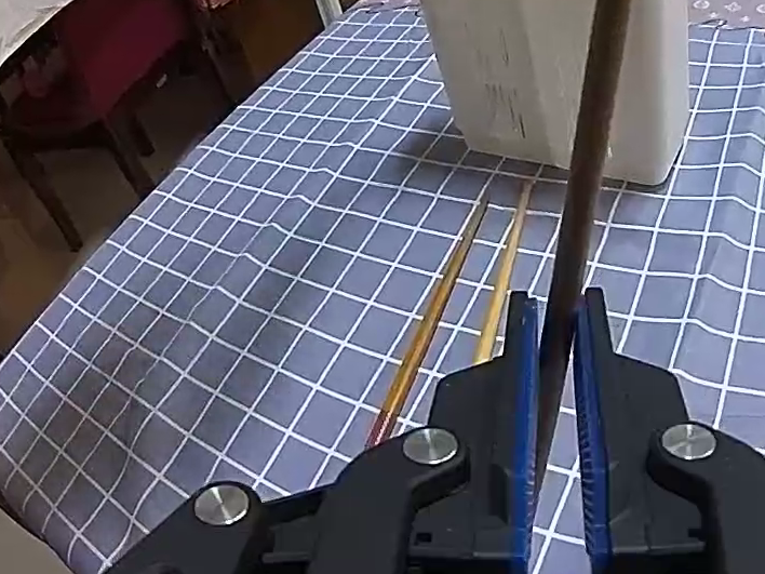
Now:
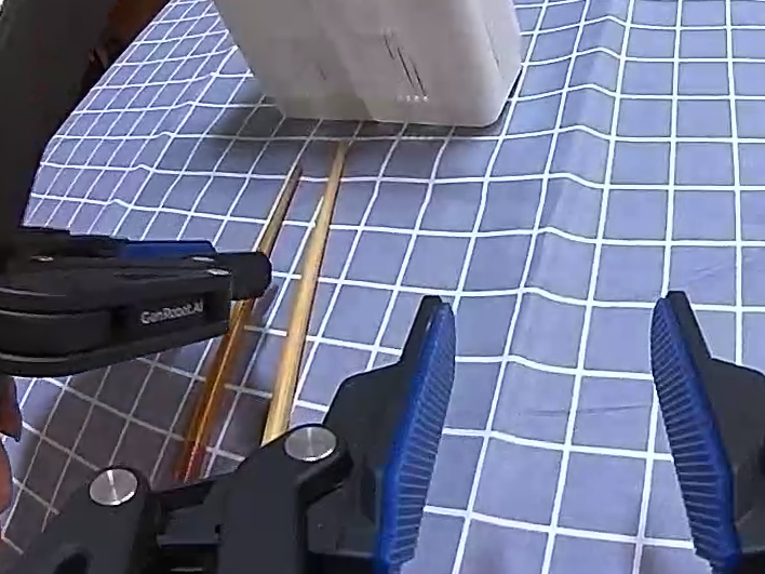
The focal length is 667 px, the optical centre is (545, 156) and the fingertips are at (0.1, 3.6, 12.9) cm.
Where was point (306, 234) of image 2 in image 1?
[496, 253]
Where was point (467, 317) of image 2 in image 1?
[638, 336]
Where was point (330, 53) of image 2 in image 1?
[531, 106]
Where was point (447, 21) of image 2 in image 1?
[644, 99]
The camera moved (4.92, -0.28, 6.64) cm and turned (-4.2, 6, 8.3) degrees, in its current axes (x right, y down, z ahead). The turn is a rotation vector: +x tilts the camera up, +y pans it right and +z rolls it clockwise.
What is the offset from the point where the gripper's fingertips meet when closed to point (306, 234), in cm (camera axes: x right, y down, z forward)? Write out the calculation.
Match in image 1: (496, 253)
Lens distortion: too large to triangulate
Estimated depth: about 28.2 cm
Right of the camera: about -10.6 cm
Down from the camera: about 3.5 cm
Offset = (right, down, depth) - fingertips = (-10.6, 3.5, 28.2) - (0.1, 3.6, 12.9) = (-10.7, -0.1, 15.3) cm
Between the fingers? no
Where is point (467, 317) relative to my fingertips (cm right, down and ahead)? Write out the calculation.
Match in image 1: (638, 336)
Lens distortion: small
Without the rotation = (638, 336) rotated by (4.2, -6, -8.3) degrees = (588, 273)
Parallax in x = 588 - 467 = 121 px
Pixels from centre = 588 - 545 = 43 px
Depth = (focal length * move right - pixels from centre * move ahead) / parallax = (667 * 4.92 - 43 * 6.64) / 121 = (3281.64 - 285.52) / 121 = 2996.12 / 121 = 24.8 cm
Right of the camera: about -3.0 cm
Down from the camera: about 6.1 cm
Offset = (right, down, depth) - fingertips = (-3.0, 6.1, 24.8) - (0.1, 3.6, 12.9) = (-3.1, 2.5, 11.9) cm
Between the fingers? no
